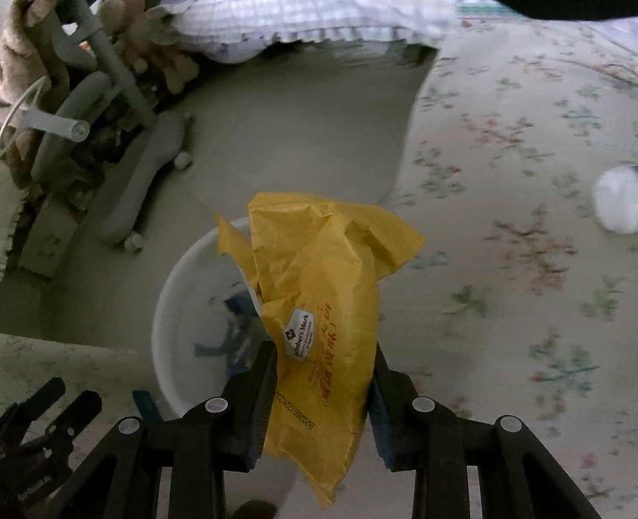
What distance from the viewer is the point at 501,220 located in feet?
0.47

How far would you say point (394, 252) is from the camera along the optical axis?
0.291 feet

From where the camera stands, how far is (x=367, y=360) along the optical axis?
8.5 cm

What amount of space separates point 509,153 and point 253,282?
0.22m

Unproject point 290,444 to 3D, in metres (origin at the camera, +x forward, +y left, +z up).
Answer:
(0.105, 0.011, -0.086)

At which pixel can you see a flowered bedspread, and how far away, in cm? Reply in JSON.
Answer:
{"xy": [518, 168], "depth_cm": 14.4}

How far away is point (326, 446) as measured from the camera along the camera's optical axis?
0.09 metres

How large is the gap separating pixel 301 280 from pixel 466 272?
0.11 metres

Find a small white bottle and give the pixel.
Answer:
[616, 204]

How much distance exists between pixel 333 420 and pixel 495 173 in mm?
201

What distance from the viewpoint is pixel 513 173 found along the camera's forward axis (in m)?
0.15

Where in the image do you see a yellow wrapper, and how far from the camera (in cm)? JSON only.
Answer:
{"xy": [319, 304], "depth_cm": 9.3}

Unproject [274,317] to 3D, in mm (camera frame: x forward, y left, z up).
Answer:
(103, 16, -20)

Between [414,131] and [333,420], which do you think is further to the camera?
[414,131]

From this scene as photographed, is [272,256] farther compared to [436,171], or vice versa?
[436,171]

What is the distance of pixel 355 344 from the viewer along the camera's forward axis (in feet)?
0.27

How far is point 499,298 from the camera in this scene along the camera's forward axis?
0.13 meters

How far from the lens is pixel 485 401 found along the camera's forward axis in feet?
0.37

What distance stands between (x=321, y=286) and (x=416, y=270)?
9.9 cm

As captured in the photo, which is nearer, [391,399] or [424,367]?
[391,399]
